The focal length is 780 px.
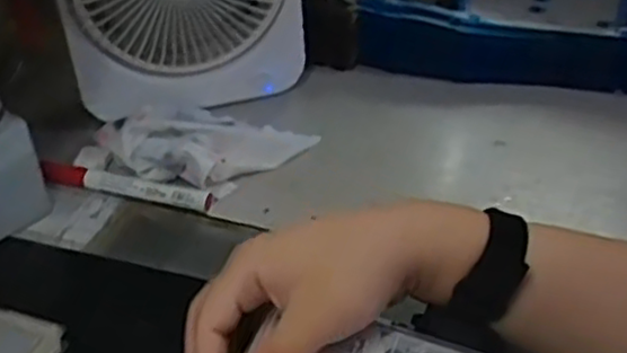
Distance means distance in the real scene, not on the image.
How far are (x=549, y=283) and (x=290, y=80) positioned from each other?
1.205ft

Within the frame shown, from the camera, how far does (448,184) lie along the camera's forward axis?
0.61 m

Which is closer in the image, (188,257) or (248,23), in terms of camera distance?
(188,257)

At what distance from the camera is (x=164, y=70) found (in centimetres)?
66.4

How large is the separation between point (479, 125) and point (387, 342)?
1.013 ft

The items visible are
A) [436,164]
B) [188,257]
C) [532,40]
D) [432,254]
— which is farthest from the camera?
[532,40]

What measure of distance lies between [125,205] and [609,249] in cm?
34.5

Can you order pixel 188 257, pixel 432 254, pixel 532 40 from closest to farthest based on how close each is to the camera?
pixel 432 254 → pixel 188 257 → pixel 532 40

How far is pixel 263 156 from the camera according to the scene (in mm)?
626

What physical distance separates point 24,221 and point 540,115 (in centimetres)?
42.8

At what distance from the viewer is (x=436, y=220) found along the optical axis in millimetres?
413

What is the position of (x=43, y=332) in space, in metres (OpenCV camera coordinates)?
(-0.163, 0.094, 0.479)

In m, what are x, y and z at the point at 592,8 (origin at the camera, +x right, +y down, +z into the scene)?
(0.265, -0.159, 0.727)

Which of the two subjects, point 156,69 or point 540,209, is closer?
point 540,209

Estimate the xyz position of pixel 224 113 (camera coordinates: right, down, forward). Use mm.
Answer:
(-76, -55, 677)

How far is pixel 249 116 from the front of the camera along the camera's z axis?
674 millimetres

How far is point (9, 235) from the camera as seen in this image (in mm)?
560

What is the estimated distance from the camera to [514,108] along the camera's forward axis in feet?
2.27

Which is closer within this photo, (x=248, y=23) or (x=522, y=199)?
(x=522, y=199)

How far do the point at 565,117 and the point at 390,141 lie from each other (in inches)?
6.20

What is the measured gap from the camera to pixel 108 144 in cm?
63.8

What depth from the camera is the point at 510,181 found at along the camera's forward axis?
1.978 feet

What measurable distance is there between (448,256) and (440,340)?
0.153 feet
